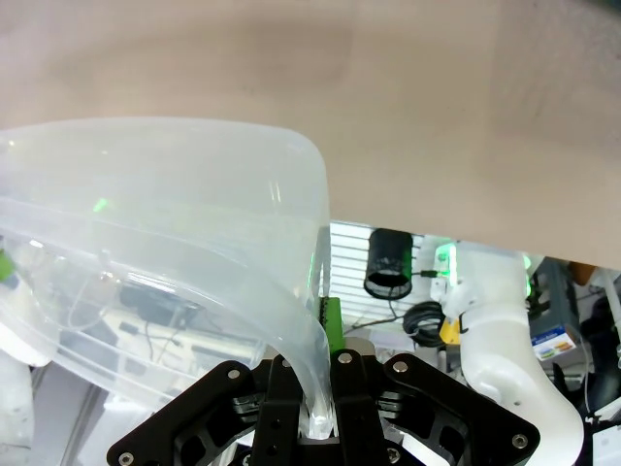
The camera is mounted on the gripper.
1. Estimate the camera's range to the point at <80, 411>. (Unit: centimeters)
241.1 centimetres
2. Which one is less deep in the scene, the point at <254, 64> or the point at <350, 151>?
the point at <254, 64>
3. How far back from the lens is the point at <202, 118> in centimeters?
33.4 centimetres
